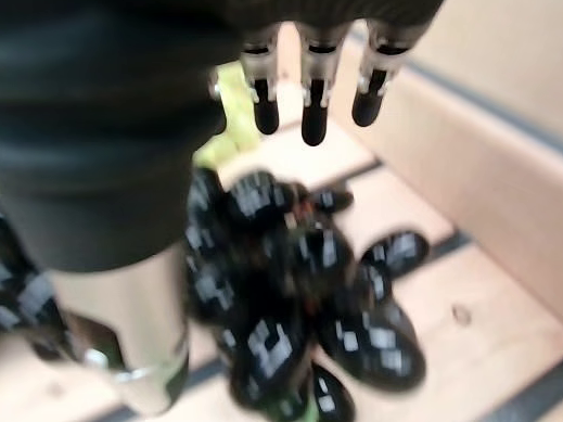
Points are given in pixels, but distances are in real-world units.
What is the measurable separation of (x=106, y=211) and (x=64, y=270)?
19 millimetres

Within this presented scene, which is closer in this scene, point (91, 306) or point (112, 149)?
point (112, 149)

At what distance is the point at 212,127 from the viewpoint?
0.065 meters

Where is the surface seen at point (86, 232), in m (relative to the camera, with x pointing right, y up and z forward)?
(-0.038, -0.004, 0.065)

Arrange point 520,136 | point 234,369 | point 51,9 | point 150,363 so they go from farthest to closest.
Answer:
point 520,136, point 234,369, point 150,363, point 51,9

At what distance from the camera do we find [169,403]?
0.349 feet

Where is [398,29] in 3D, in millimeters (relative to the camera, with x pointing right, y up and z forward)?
(28, 43, 83)

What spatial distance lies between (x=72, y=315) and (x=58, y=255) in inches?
0.76

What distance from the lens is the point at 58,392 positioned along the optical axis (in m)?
0.182

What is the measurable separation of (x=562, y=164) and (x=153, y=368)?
0.205 metres

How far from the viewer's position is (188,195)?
76mm

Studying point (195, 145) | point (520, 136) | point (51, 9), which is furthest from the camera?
point (520, 136)

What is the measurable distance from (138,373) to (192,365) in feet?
0.350

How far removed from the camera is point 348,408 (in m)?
0.152

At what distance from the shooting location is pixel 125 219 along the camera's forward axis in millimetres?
66

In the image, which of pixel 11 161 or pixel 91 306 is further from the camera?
pixel 91 306

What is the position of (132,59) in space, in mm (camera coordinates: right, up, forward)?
(-21, 21, 48)

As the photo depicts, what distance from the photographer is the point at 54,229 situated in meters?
0.063

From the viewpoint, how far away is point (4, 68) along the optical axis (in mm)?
44

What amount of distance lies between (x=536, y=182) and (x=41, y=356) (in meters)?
0.289

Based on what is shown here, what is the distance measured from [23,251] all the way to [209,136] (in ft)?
0.463

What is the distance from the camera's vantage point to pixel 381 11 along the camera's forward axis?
0.231 feet

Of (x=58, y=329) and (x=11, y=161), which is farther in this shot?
(x=58, y=329)
